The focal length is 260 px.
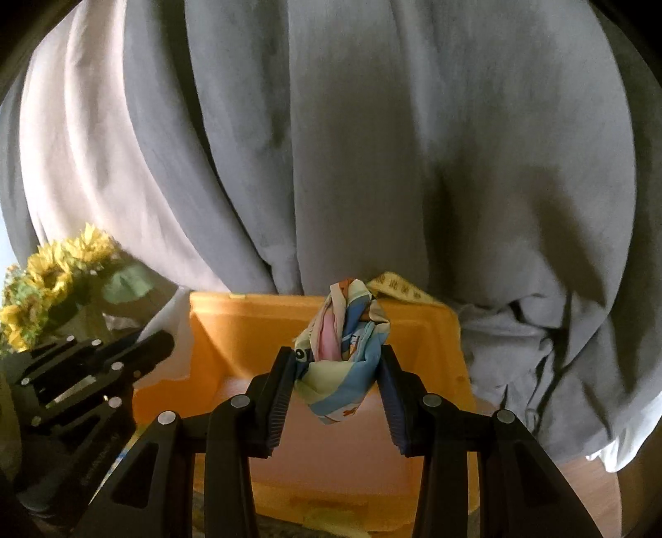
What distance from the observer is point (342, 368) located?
10.0cm

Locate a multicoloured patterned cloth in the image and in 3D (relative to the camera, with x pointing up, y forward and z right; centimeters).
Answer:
(344,352), at (-3.0, 11.1, 0.4)

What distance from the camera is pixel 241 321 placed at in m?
0.26

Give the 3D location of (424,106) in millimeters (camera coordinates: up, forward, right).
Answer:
(165, 183, 83)

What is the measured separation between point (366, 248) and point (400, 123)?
109 millimetres

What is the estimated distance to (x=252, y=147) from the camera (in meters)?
0.20

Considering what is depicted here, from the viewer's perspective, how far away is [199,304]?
26.3 cm

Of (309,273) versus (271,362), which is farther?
(271,362)

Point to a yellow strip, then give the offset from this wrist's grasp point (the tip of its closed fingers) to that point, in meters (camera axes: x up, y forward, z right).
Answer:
(399, 290), offset (0.032, 0.092, 0.056)

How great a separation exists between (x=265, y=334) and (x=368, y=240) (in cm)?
14.6

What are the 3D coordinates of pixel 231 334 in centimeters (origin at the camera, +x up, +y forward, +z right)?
(-5.7, 27.4, -11.9)

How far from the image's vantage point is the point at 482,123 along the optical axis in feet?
0.47

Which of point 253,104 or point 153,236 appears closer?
point 253,104

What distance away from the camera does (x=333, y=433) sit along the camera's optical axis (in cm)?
25.1

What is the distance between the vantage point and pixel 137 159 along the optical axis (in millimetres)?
262

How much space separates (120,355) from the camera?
10.3cm

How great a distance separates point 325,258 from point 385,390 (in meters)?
0.16

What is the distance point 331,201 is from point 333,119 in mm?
67
